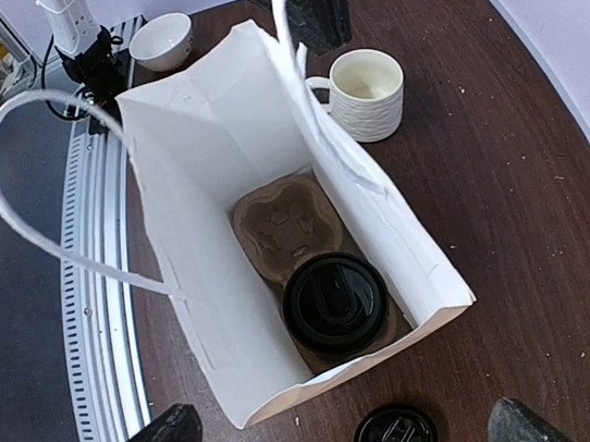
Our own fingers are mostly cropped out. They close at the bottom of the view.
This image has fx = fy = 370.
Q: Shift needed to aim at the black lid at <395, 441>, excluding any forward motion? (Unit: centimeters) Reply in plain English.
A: I'd say 5.9 cm to the right and 26.5 cm down.
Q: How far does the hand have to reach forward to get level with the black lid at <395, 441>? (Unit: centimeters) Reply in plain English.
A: About 17.2 cm, forward only.
